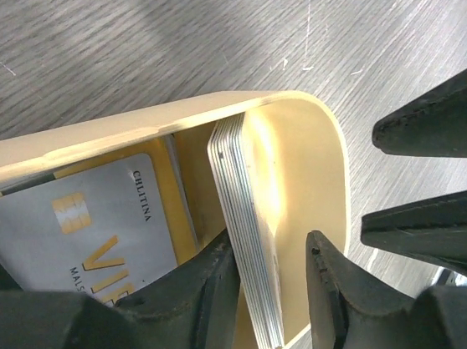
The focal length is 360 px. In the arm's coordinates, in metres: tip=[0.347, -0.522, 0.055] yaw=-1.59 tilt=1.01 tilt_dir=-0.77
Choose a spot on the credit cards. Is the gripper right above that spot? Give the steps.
Credit cards: at (245, 210)
Going straight down, the gripper lands at: (226, 218)
Error right in the picture ≈ -0.030 m (measured in the arm's xy plane; from this camera angle, the point appears right of the landing spot)
Error up in the picture ≈ 0.017 m
Picture right, in the arm's axes = (cos(yaw), sin(yaw)) = (cos(-1.59), sin(-1.59)) = (-0.019, -1.000)
Picture up, in the arm's axes = (-sin(yaw), cos(yaw)) = (1.000, -0.019)
Move = error right * picture right + error up * picture up = -0.030 * (-0.019, -1.000) + 0.017 * (1.000, -0.019) = (0.018, 0.030) m
Target = tip + move = (0.347, -0.522) + (0.018, 0.030) = (0.365, -0.492) m
Length of the move = sqrt(0.018^2 + 0.030^2) = 0.035 m
Lined up (within 0.02 m)? 0.035 >= 0.02, so no
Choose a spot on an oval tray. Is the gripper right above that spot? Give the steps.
Oval tray: at (90, 140)
Going straight down, the gripper lands at: (226, 218)
Error right in the picture ≈ -0.073 m
Error up in the picture ≈ 0.042 m
Picture right, in the arm's axes = (cos(yaw), sin(yaw)) = (cos(-1.59), sin(-1.59)) = (-0.019, -1.000)
Picture up, in the arm's axes = (-sin(yaw), cos(yaw)) = (1.000, -0.019)
Move = error right * picture right + error up * picture up = -0.073 * (-0.019, -1.000) + 0.042 * (1.000, -0.019) = (0.043, 0.072) m
Target = tip + move = (0.347, -0.522) + (0.043, 0.072) = (0.390, -0.450) m
Length of the move = sqrt(0.043^2 + 0.072^2) = 0.084 m
Lined up (within 0.02 m)? 0.084 >= 0.02, so no
